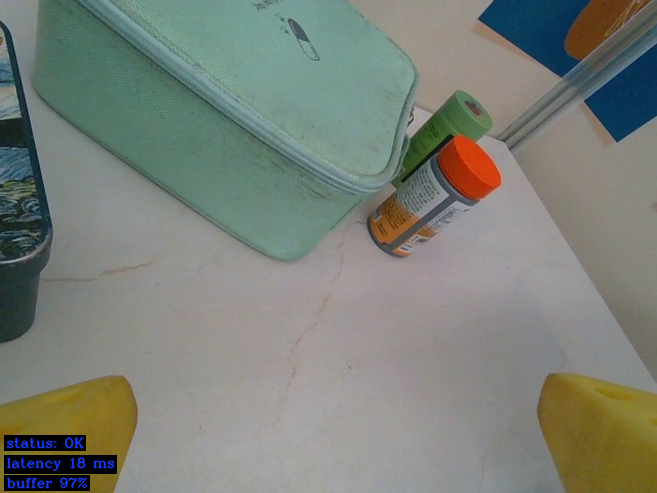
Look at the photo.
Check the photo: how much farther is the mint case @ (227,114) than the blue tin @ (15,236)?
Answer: ~3.3 inches
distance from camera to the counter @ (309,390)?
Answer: ~9.8 inches
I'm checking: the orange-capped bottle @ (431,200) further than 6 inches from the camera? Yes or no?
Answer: yes
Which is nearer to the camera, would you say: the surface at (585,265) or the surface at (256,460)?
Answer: the surface at (256,460)
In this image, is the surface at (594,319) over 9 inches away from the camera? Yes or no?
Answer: yes
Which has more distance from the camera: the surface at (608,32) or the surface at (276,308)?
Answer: the surface at (608,32)
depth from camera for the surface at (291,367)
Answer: ~9.9 inches
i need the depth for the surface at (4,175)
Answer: ~5.6 inches
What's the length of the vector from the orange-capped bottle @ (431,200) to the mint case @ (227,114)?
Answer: ~6.8 inches
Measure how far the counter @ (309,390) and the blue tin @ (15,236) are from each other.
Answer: ~6.9 inches
